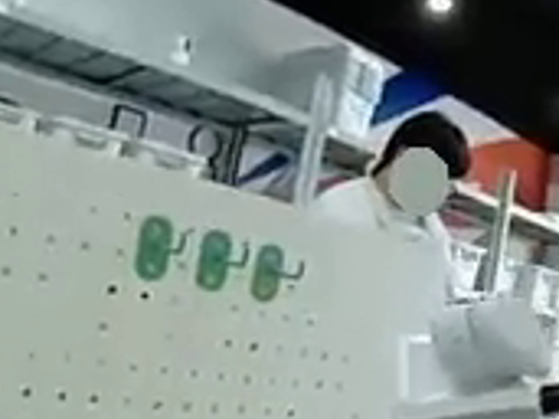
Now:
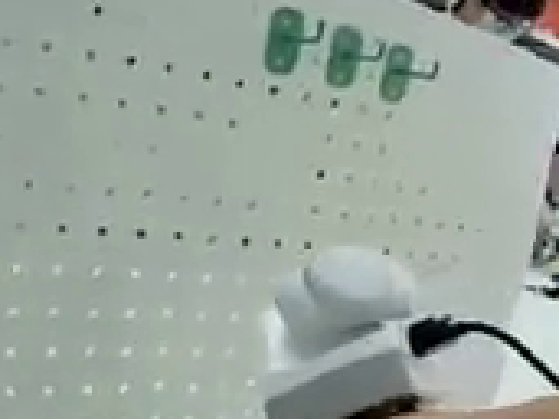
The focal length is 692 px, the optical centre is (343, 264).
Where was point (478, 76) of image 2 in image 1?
[354, 268]
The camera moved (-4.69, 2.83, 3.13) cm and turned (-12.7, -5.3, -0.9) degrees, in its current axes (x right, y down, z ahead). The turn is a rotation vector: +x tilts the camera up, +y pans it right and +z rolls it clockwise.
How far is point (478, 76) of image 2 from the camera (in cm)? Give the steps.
Same point in image 1: (354, 268)
Lens distortion: too large to triangulate
Depth by eye ≈ 56.0 cm
